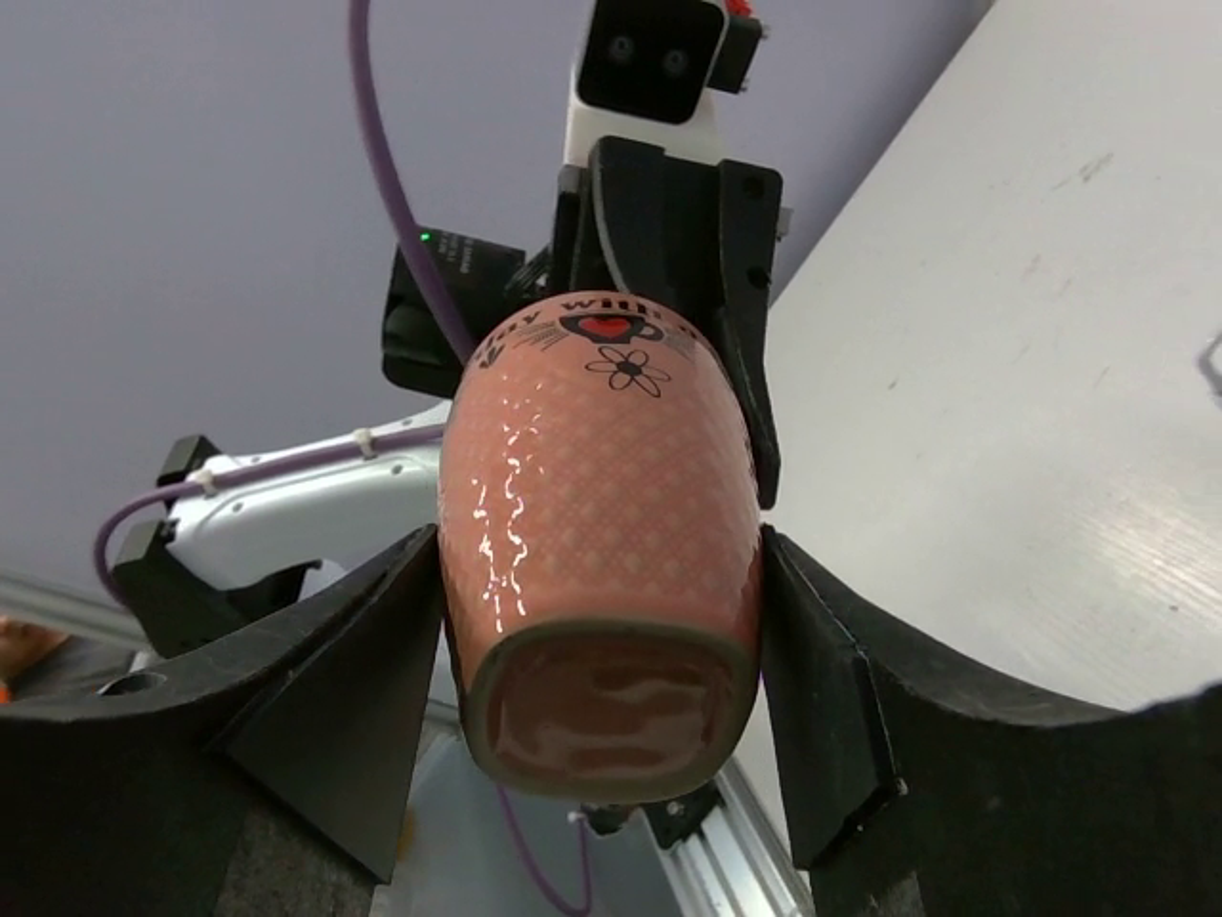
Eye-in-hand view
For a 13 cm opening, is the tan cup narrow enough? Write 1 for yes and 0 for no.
1
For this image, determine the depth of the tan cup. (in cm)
12 cm from the camera.
